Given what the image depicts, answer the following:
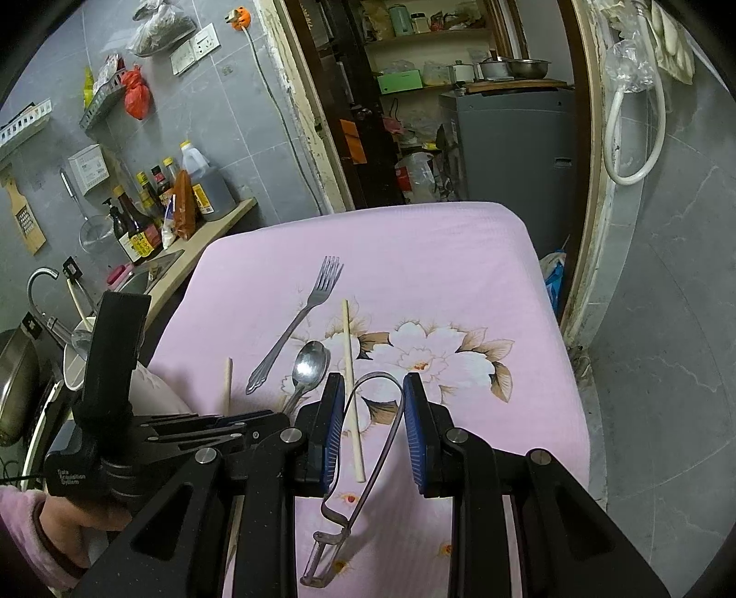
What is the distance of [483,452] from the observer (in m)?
0.066

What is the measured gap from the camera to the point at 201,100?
49.6cm

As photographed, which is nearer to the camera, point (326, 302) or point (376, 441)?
point (376, 441)

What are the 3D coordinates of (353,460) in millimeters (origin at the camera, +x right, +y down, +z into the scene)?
(-11, 102, 173)

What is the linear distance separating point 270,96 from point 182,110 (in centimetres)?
30.0

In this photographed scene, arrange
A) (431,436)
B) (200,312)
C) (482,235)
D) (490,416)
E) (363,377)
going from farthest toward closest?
1. (200,312)
2. (482,235)
3. (363,377)
4. (490,416)
5. (431,436)

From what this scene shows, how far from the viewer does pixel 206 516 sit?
0.044 meters

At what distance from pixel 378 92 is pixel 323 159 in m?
1.050

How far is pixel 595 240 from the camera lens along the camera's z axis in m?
0.580

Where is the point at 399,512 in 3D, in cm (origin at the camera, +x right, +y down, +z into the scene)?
(1.8, 12.2, 14.0)

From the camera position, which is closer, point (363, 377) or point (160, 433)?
point (160, 433)

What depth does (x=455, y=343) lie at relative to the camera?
0.225 m

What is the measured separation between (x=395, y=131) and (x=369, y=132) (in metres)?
0.330

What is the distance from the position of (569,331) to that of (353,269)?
91.3 cm

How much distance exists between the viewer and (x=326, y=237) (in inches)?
14.71

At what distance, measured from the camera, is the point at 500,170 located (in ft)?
2.771

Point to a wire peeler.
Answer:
[364, 469]

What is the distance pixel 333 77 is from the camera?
1001 mm
